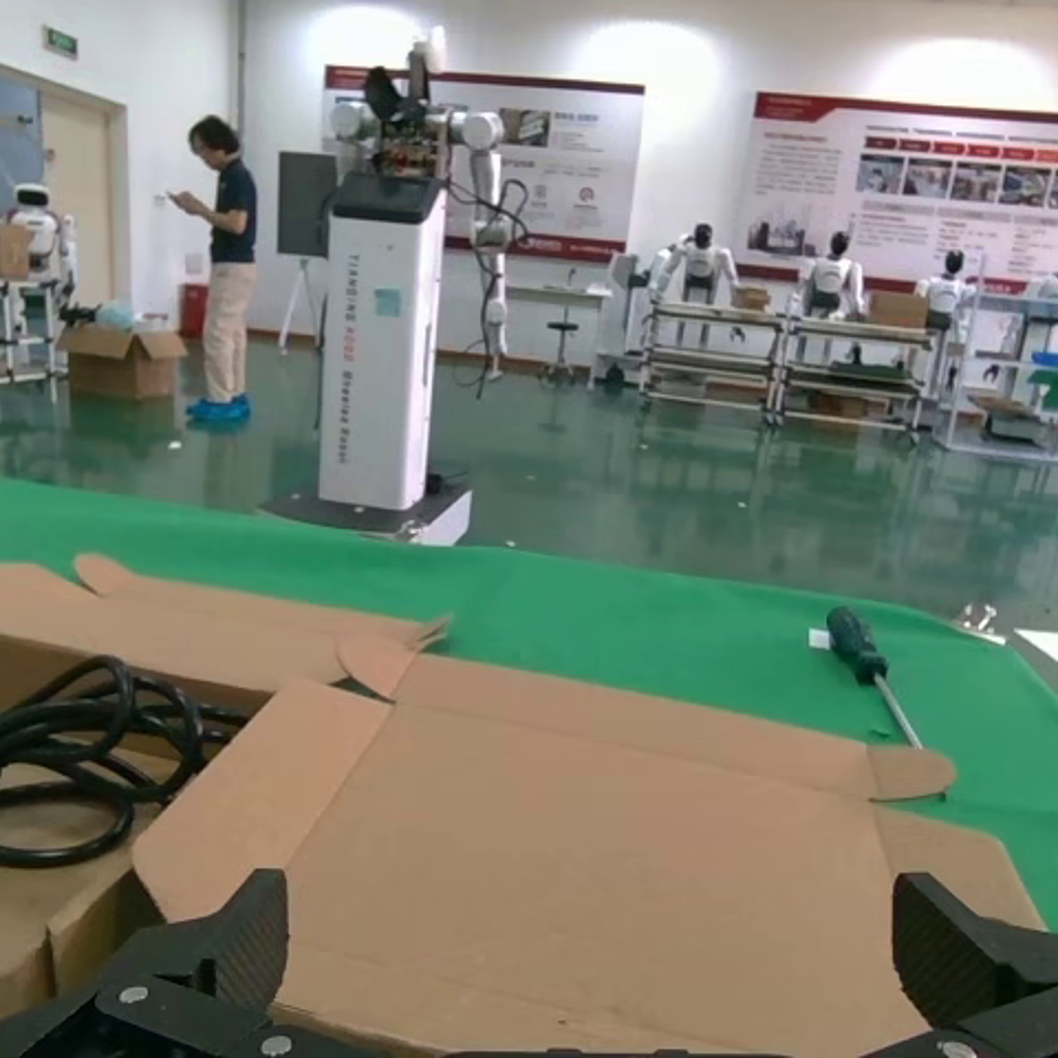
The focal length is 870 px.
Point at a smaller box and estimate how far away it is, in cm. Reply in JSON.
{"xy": [131, 364], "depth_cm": 511.0}
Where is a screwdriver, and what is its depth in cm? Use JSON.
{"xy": [851, 638], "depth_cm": 66.6}
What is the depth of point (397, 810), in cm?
35.5
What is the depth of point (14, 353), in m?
5.00
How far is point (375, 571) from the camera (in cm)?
74.7
